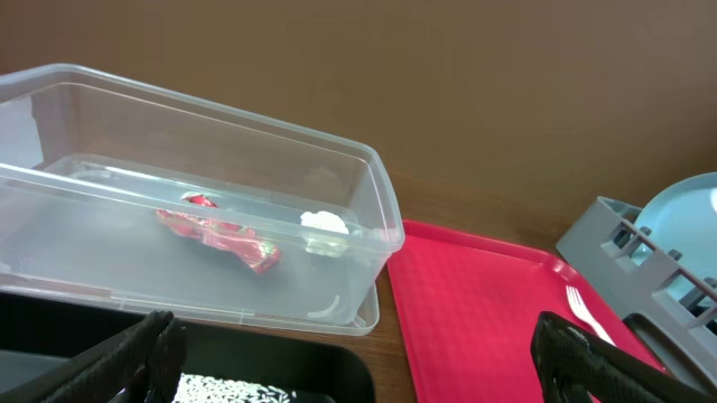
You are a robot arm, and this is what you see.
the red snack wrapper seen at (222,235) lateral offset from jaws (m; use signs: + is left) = +0.09
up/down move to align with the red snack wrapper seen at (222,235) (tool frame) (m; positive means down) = +0.05
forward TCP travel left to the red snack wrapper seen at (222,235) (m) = 0.13
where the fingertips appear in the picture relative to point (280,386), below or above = above
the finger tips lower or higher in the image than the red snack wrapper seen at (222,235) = lower
